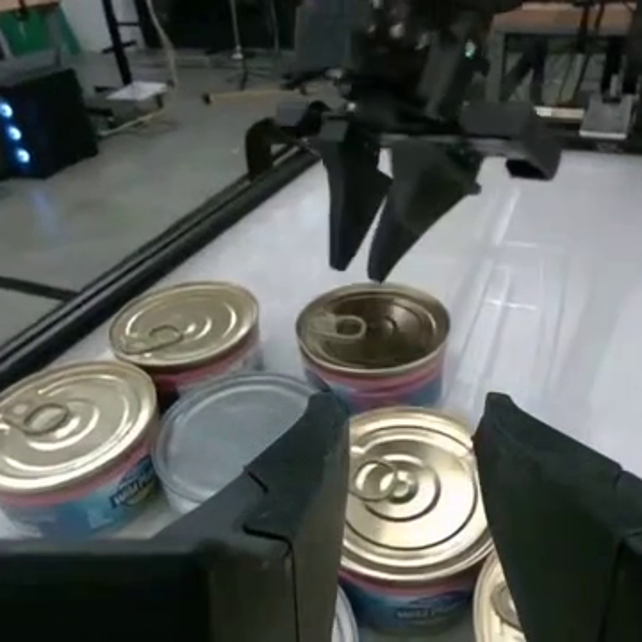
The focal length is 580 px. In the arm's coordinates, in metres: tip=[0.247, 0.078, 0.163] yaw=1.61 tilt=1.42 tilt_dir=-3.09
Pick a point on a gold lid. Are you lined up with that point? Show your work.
Gold lid: pixel (182, 323)
Spot straight below the gripper: below the image
Error right in the image ≈ -0.118 m
Error up in the image ≈ 0.210 m
Image right, in the arm's axes = (cos(yaw), sin(yaw)) = (cos(1.61), sin(1.61)) = (-0.039, 0.999)
Image up, in the arm's axes = (-sin(yaw), cos(yaw)) = (-0.999, -0.039)
Move = error right · image right + error up · image up = -0.118 · (-0.039, 0.999) + 0.210 · (-0.999, -0.039) = (-0.205, -0.126) m
Goal = tip + move = (0.247, 0.078) + (-0.205, -0.126) = (0.042, -0.048) m
Distance to move = √((-0.205)² + (-0.126)²) = 0.241 m
Lined up (within 0.02 m)? 0.241 ≥ 0.02, so no
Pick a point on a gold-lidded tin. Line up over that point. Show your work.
Gold-lidded tin: pixel (373, 327)
Spot straight below the gripper: below the image
Error right in the image ≈ -0.006 m
Error up in the image ≈ 0.194 m
Image right, in the arm's axes = (cos(yaw), sin(yaw)) = (cos(1.61), sin(1.61)) = (-0.039, 0.999)
Image up, in the arm's axes = (-sin(yaw), cos(yaw)) = (-0.999, -0.039)
Move = error right · image right + error up · image up = -0.006 · (-0.039, 0.999) + 0.194 · (-0.999, -0.039) = (-0.194, -0.014) m
Goal = tip + move = (0.247, 0.078) + (-0.194, -0.014) = (0.053, 0.064) m
Distance to move = √((-0.194)² + (-0.014)²) = 0.195 m
Lined up before the move (within 0.02 m)? 0.195 ≥ 0.02, so no
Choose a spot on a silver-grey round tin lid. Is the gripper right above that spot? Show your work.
Silver-grey round tin lid: pixel (234, 416)
Spot straight below the gripper: below the image
Error right in the image ≈ -0.077 m
Error up in the image ≈ 0.140 m
Image right, in the arm's axes = (cos(yaw), sin(yaw)) = (cos(1.61), sin(1.61)) = (-0.039, 0.999)
Image up, in the arm's axes = (-sin(yaw), cos(yaw)) = (-0.999, -0.039)
Move = error right · image right + error up · image up = -0.077 · (-0.039, 0.999) + 0.140 · (-0.999, -0.039) = (-0.137, -0.082) m
Goal = tip + move = (0.247, 0.078) + (-0.137, -0.082) = (0.110, -0.004) m
Distance to move = √((-0.137)² + (-0.082)²) = 0.160 m
Lined up (within 0.02 m)? 0.160 ≥ 0.02, so no
